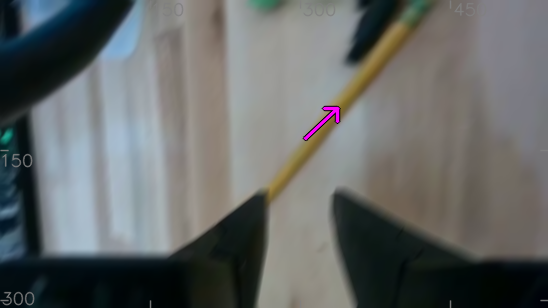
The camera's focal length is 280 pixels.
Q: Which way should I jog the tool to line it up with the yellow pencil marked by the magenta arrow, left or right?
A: right
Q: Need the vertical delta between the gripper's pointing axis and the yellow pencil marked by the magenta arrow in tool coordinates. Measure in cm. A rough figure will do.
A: up by 3
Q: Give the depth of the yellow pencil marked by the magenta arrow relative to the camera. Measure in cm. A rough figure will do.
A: 15
